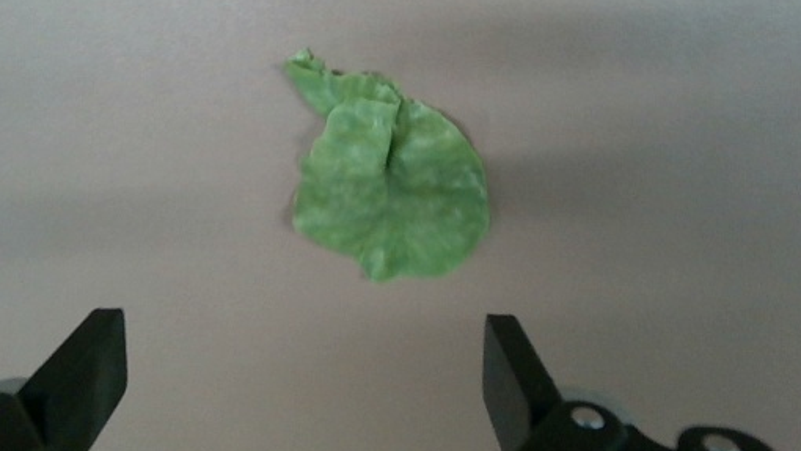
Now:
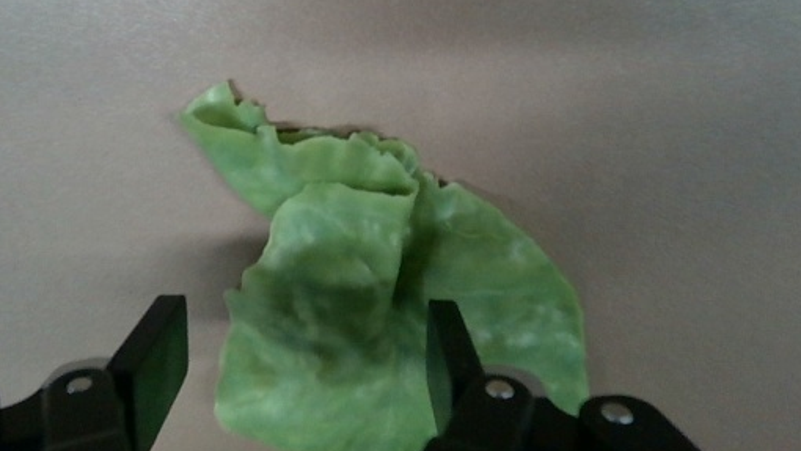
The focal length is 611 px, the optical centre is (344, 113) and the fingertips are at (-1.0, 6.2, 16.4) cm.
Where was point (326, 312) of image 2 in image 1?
[353, 162]
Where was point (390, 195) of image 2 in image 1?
[386, 103]
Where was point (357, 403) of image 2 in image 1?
[367, 214]
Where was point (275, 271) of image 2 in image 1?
[327, 144]
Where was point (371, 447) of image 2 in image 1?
[374, 246]
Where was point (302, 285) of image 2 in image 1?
[340, 151]
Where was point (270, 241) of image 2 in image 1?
[326, 128]
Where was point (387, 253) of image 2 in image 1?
[384, 133]
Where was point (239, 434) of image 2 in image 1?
[305, 235]
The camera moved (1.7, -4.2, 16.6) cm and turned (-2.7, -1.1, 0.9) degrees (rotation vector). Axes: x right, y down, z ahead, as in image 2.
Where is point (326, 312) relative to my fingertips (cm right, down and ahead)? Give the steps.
Same point in image 1: (353, 162)
Lens distortion: small
With the camera's turn undone = (353, 162) rotated by (2.7, 1.1, -0.9) degrees = (365, 133)
Disparity in y = 133 − 312 = -179 px
Pixels from centre = 133 − 113 = 20 px
Depth = (focal length × move down − pixels from centre × move ahead) ÷ disparity = (611 × (-4.2) − 20 × 16.6) ÷ (-179) = (-2566.2 − 332) ÷ (-179) = -2898.2 ÷ (-179) = 16.2 cm
Right of the camera = (x − centre x) × depth ÷ focal length = (326 − 344) × 16.2 ÷ 611 = -0.5 cm
Down from the camera = (y − centre y) × depth ÷ focal length = (312 − 113) × 16.2 ÷ 611 = 5.3 cm
From the fingertips = (right, down, depth) − fingertips = (-0.5, 5.3, 16.2) − (-1.0, 6.2, 16.4) = (0.5, -0.9, -0.2) cm
Is that point where the fingertips would close? yes
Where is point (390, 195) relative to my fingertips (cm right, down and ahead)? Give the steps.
Same point in image 1: (386, 103)
Lens distortion: small
With the camera's turn undone = (386, 103) rotated by (2.7, 1.1, -0.9) degrees = (398, 73)
Disparity in y = 73 − 195 = -122 px
Pixels from centre = 73 − 113 = -40 px
Depth = (focal length × move down − pixels from centre × move ahead) ÷ disparity = (611 × (-4.2) − (-40) × 16.6) ÷ (-122) = (-2566.2 − (-664)) ÷ (-122) = -1902.2 ÷ (-122) = 15.6 cm
Right of the camera = (x − centre x) × depth ÷ focal length = (390 − 344) × 15.6 ÷ 611 = 1.2 cm
Down from the camera = (y − centre y) × depth ÷ focal length = (195 − 113) × 15.6 ÷ 611 = 2.1 cm
From the fingertips = (right, down, depth) − fingertips = (1.2, 2.1, 15.6) − (-1.0, 6.2, 16.4) = (2.2, -4.1, -0.8) cm
Is that point where the fingertips would close? no
